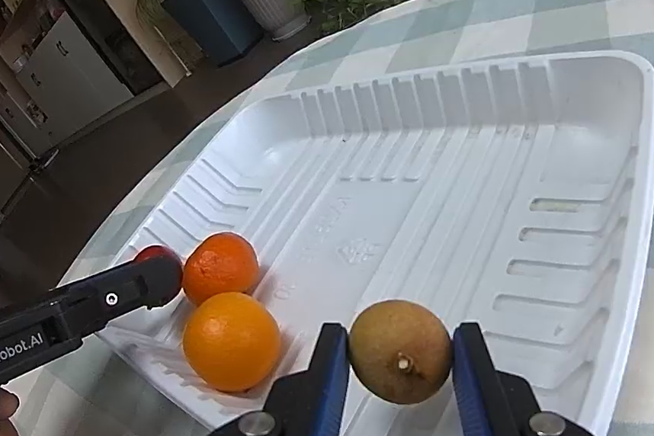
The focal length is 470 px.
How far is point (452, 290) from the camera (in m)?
0.171
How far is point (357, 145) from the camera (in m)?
0.275
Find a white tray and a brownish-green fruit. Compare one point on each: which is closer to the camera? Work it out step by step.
White tray: at (491, 193), depth ≈ 19.7 cm
Brownish-green fruit: at (397, 341), depth ≈ 11.0 cm
Comparison: 11.0 < 19.7
Closer to the camera: brownish-green fruit
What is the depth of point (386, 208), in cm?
22.2
